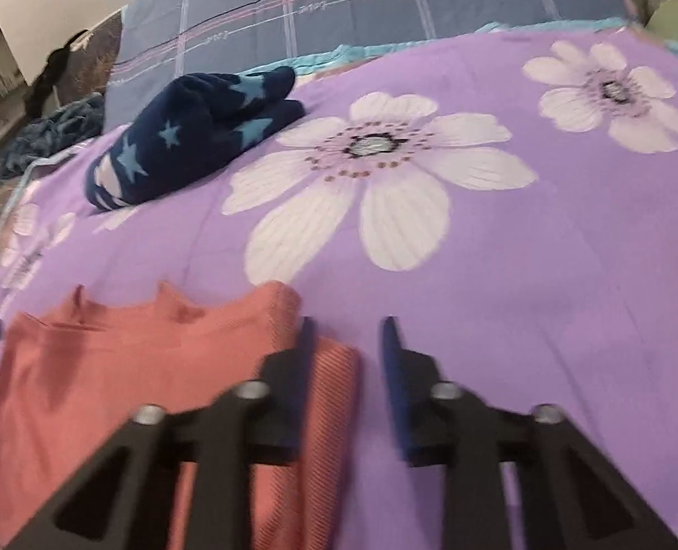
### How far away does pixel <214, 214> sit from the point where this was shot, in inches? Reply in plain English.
The distance from the camera to pixel <214, 214> is 10.0 inches.

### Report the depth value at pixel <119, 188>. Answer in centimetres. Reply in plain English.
Pixel <119, 188> is at a depth of 36.8 centimetres.

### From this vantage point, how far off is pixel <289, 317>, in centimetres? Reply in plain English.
Pixel <289, 317> lies at roughly 16.2 centimetres from the camera.

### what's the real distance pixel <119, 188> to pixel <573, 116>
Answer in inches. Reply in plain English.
The straight-line distance between pixel <119, 188> and pixel <573, 116> is 21.5 inches.

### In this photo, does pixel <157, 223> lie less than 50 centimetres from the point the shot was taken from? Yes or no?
yes

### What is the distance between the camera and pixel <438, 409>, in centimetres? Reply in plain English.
The distance from the camera to pixel <438, 409> is 7.8 centimetres.

